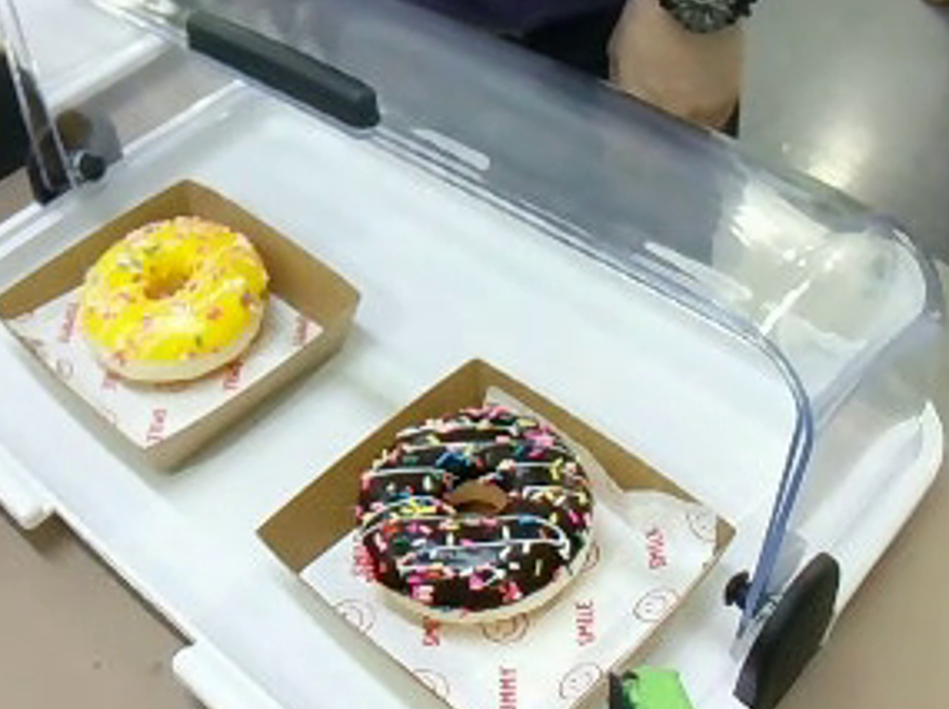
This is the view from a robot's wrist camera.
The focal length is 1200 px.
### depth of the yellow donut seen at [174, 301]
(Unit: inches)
About 22 in.

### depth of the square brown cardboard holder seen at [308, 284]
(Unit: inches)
About 23 in.

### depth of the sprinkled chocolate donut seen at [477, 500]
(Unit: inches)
About 18 in.

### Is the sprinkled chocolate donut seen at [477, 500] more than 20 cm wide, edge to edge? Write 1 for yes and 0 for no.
0

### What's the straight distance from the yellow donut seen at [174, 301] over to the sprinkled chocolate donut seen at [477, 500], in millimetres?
About 186 mm.

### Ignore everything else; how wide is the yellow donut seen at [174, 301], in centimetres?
About 9 cm.

